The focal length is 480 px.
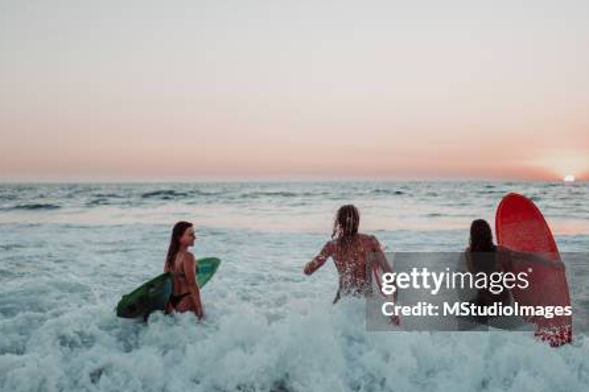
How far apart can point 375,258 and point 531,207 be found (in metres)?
2.30

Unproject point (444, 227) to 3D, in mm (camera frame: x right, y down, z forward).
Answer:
(5258, 1123, 16922)

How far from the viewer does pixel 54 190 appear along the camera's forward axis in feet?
160

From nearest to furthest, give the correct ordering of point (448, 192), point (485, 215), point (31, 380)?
1. point (31, 380)
2. point (485, 215)
3. point (448, 192)

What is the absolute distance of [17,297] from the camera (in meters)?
6.66

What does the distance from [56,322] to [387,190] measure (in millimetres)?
43625

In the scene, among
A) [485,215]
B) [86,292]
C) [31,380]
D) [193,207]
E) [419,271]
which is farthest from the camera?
[193,207]

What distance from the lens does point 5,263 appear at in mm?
9295

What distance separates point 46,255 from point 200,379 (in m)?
7.64

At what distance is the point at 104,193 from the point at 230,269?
118 feet

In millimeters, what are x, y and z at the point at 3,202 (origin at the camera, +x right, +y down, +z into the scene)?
(-18595, 441, 30742)

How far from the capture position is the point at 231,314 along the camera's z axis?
525 centimetres

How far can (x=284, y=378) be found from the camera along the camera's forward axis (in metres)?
4.22

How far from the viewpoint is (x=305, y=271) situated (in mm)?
5153

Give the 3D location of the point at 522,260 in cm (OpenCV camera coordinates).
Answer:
(243, 69, 515)

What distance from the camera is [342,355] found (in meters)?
4.41

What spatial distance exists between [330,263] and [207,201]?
2411 cm

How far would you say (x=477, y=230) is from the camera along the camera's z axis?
5044 mm

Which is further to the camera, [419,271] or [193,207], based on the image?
[193,207]

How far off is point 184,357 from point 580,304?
17.6 feet

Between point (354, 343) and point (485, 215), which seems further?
point (485, 215)

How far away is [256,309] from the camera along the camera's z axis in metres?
6.17
